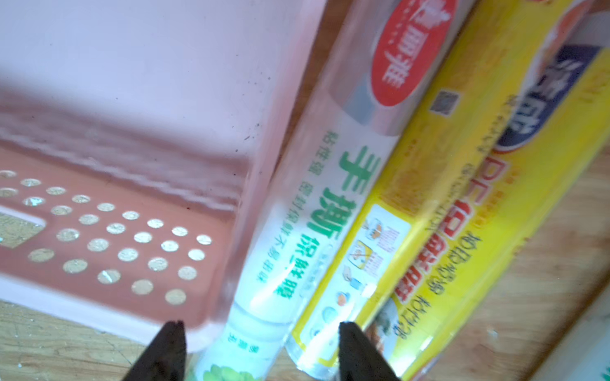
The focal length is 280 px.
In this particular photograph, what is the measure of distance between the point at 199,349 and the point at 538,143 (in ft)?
0.584

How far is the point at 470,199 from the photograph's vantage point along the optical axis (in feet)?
0.527

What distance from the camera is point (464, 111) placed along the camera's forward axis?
139 millimetres

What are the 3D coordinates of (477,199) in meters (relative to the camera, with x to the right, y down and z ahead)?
(0.089, 0.004, 0.159)

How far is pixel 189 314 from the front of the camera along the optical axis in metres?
0.109

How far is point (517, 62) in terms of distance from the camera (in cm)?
13.3

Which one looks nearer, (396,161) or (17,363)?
(396,161)

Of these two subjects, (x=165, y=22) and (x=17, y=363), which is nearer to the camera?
(x=165, y=22)

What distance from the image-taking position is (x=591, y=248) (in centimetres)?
21.0

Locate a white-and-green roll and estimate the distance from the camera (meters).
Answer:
(312, 232), 0.135 meters

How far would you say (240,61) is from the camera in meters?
0.152

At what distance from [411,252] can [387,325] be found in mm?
52

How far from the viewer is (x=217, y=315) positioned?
108 mm

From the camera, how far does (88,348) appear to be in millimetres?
196

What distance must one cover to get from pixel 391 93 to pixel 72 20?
17.3cm

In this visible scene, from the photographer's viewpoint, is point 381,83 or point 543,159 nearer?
point 381,83

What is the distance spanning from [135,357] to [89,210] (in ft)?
0.428

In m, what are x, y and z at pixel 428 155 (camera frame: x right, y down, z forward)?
(0.059, -0.016, 0.145)
